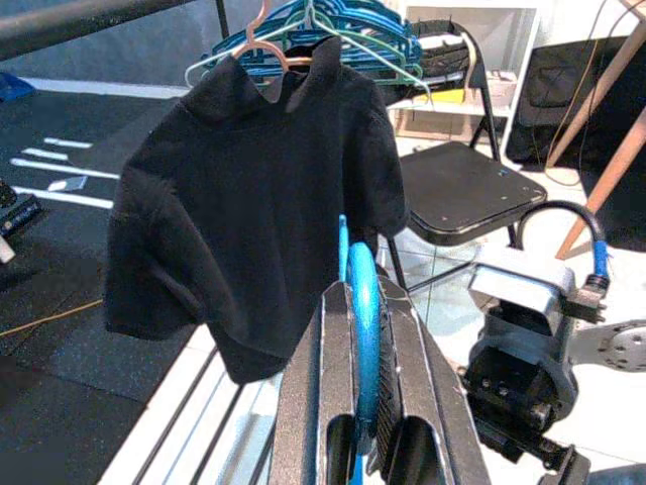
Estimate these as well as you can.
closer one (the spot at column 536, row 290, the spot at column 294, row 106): the spot at column 536, row 290
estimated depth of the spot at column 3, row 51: 22.1 centimeters
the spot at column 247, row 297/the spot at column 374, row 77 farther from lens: the spot at column 374, row 77
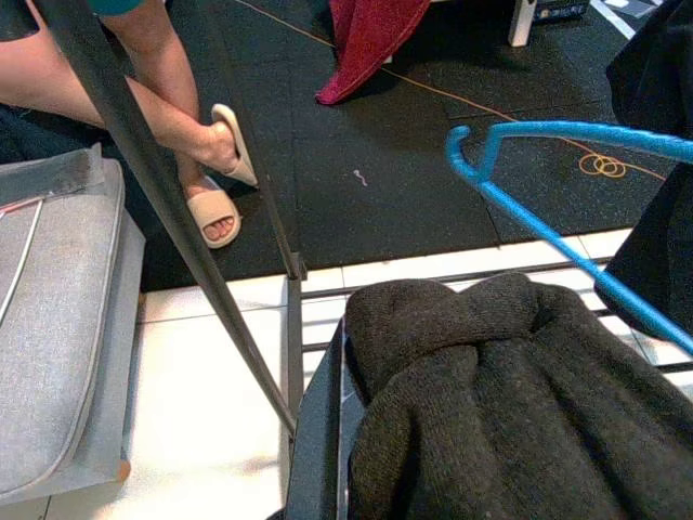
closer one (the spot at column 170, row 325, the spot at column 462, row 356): the spot at column 462, row 356
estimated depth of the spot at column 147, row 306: 94.7 centimeters
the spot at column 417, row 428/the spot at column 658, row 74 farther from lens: the spot at column 658, row 74
